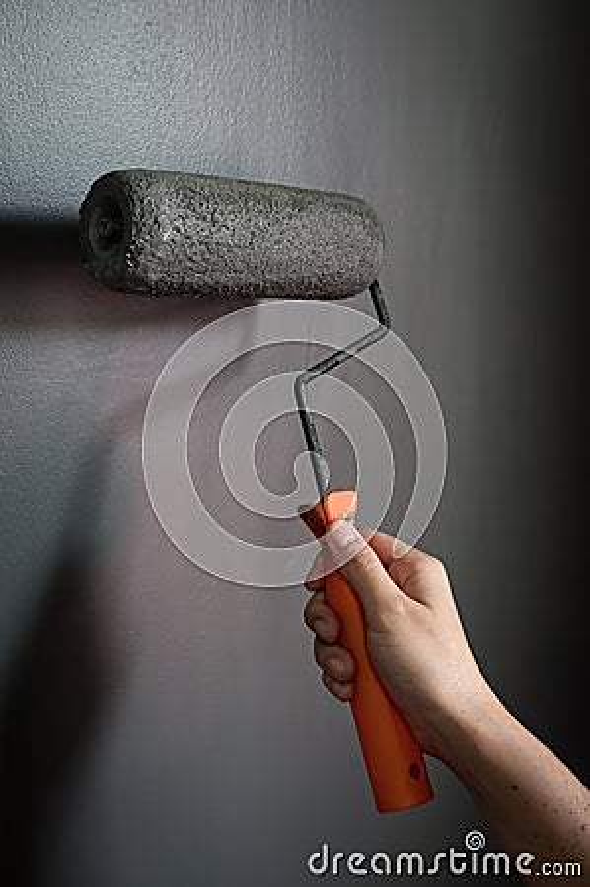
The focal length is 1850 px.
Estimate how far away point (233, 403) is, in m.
0.85
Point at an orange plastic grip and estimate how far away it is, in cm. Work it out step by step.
Pixel: (373, 698)
Endpoints: (326, 497), (401, 809)
Size in the image = √((401 − 326)² + (809 − 497)²) = 321 px
Real size ≈ 13.6 cm
Distance = focal length × real size ÷ size in the image = 1850 × 13.6 ÷ 321 = 78.4 cm
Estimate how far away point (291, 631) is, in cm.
90.2
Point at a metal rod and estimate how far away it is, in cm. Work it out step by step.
Pixel: (326, 369)
Endpoints: (320, 497), (377, 280)
Size in the image = √((377 − 320)² + (497 − 280)²) = 224 px
Real size ≈ 9.7 cm
Distance = focal length × real size ÷ size in the image = 1850 × 9.7 ÷ 224 = 80.1 cm
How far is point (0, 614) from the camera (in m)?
0.77
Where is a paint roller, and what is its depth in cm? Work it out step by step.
Pixel: (269, 265)
Endpoints: (204, 176), (429, 797)
Size in the image = √((429 − 204)² + (797 − 176)²) = 661 px
Real size ≈ 26.9 cm
Distance = focal length × real size ÷ size in the image = 1850 × 26.9 ÷ 661 = 75.3 cm
